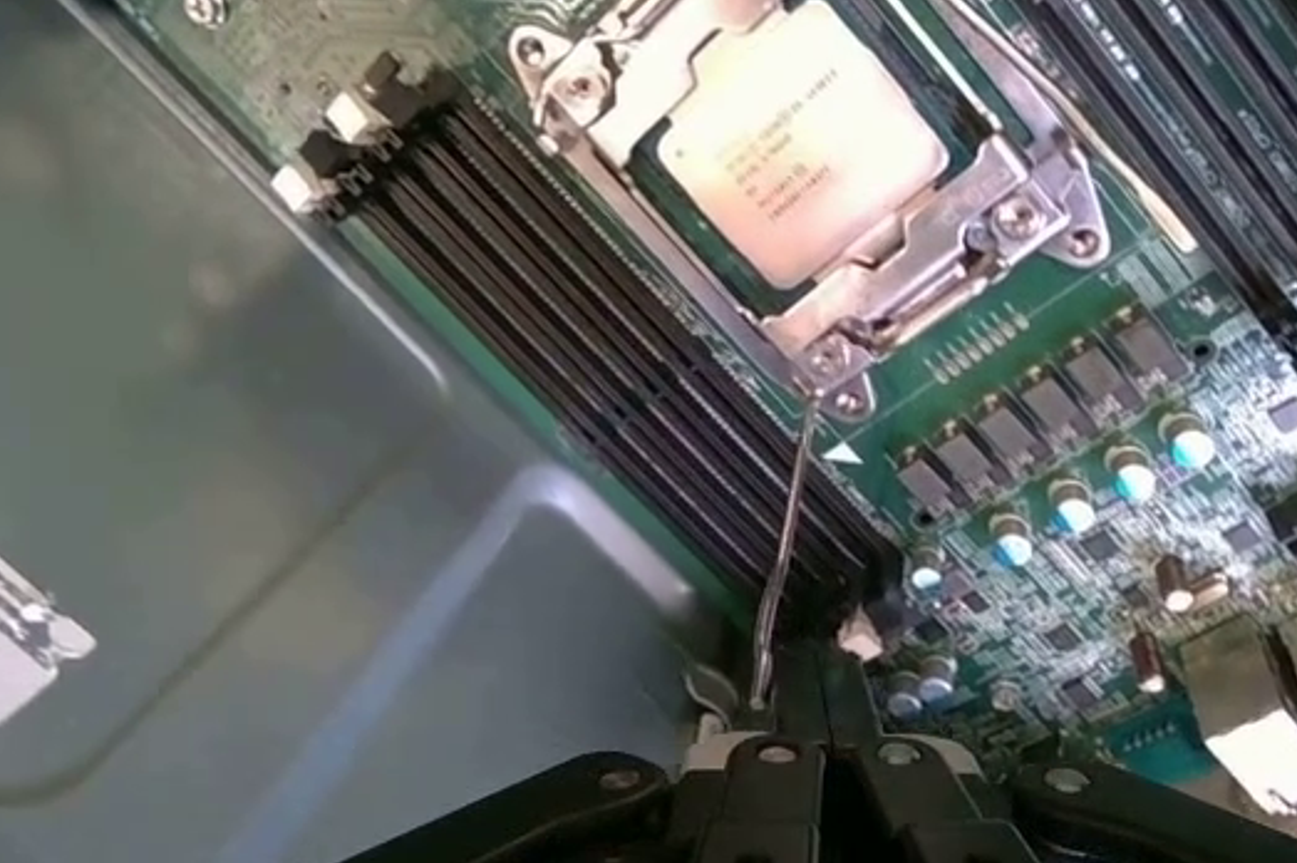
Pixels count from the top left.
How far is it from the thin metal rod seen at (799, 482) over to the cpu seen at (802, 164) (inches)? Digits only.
2.8
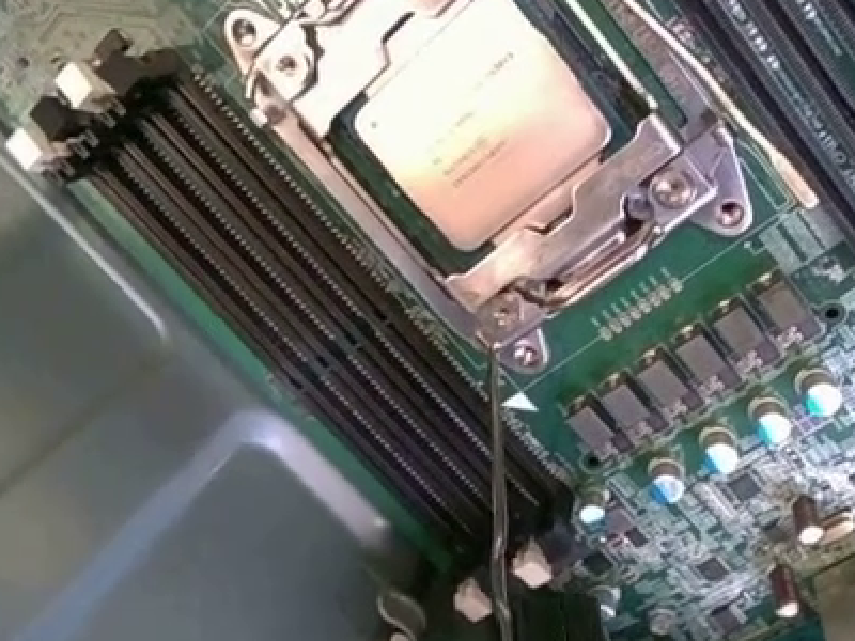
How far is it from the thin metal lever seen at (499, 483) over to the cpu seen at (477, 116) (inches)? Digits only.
3.5
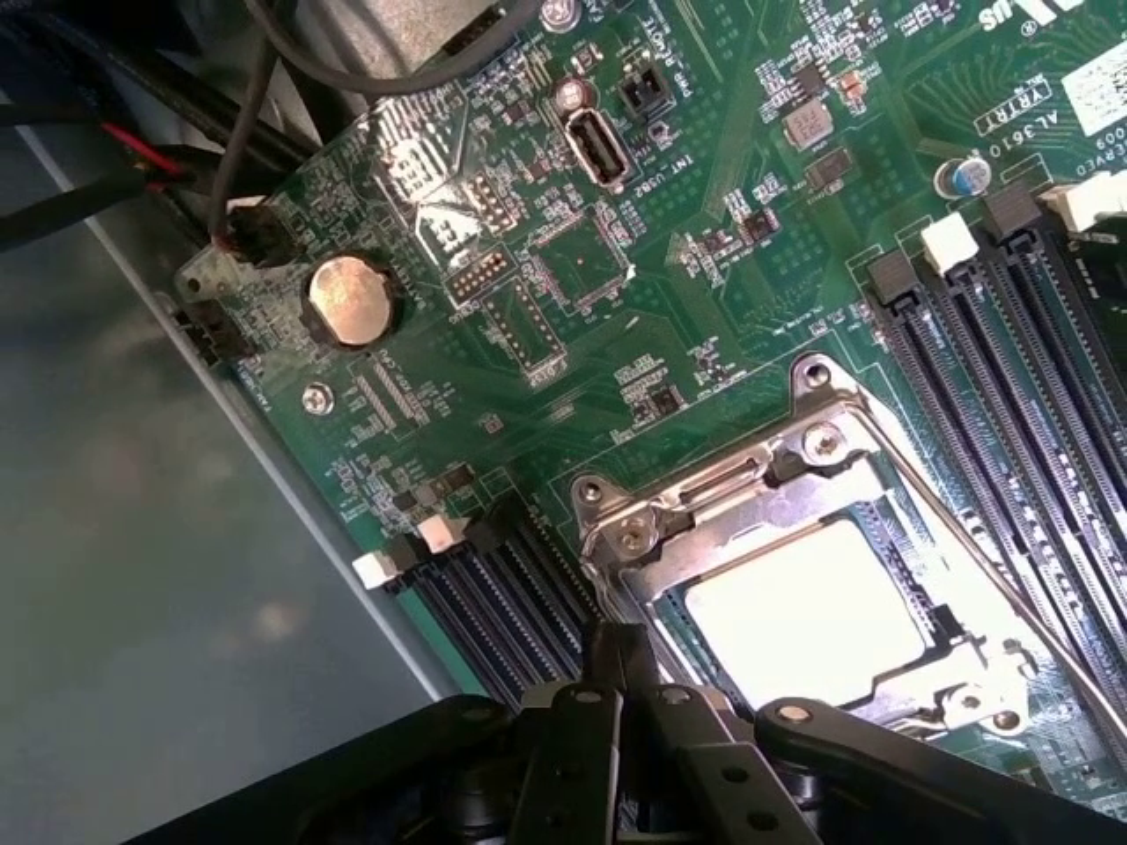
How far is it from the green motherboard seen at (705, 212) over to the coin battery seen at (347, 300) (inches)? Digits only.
3.2
